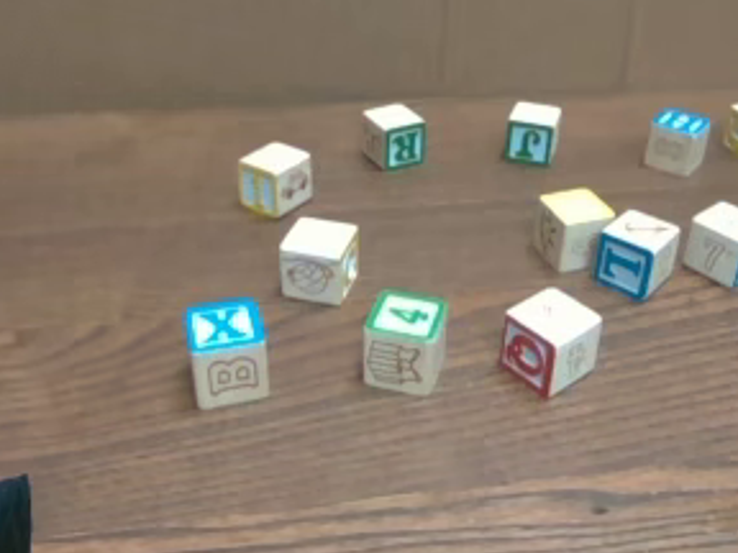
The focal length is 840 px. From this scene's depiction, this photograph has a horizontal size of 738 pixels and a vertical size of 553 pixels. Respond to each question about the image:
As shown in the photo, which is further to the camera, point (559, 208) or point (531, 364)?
point (559, 208)

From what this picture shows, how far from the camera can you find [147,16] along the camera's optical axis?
58.5 cm

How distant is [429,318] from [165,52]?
0.35 meters

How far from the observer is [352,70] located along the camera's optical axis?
621 mm

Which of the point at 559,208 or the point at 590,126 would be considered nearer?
the point at 559,208

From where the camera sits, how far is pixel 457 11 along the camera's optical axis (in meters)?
0.60

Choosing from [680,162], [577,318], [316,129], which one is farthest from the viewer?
[316,129]

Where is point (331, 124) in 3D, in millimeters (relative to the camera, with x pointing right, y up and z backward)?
(-26, 109, -590)

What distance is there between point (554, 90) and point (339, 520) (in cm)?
44.4

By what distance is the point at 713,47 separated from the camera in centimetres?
64.2

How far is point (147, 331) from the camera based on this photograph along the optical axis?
15.53 inches

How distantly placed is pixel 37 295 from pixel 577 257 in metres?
0.27

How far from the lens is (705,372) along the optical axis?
370 millimetres

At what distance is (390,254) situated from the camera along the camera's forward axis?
1.474 feet

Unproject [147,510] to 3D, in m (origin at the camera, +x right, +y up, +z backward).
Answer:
(-0.079, -0.084, -0.309)

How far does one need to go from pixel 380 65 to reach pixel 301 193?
182mm

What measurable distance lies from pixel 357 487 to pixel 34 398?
0.471 feet

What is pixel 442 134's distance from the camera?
0.57 metres

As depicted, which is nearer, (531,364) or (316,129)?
(531,364)

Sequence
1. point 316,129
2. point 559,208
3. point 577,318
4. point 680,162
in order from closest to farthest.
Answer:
point 577,318, point 559,208, point 680,162, point 316,129

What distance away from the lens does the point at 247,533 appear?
302 millimetres

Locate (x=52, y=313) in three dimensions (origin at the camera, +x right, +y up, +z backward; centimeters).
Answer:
(-15.0, -1.7, -40.5)

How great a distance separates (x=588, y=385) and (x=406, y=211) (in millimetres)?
169
